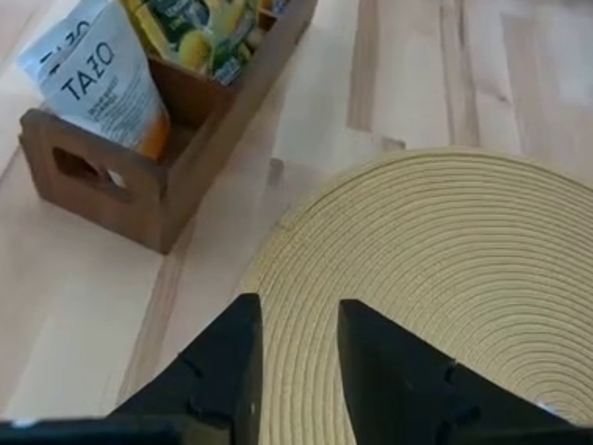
Prompt: How much farther forward along the tool axis is the wooden box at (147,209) than the fingertips? A rough figure will do. Reply in plain English.
Response: That'd be 13 cm.

Prompt: distance left right from fingers to the wooden box? A rough figure will do. Reply in plain English.
Response: Estimate: 6 cm left.

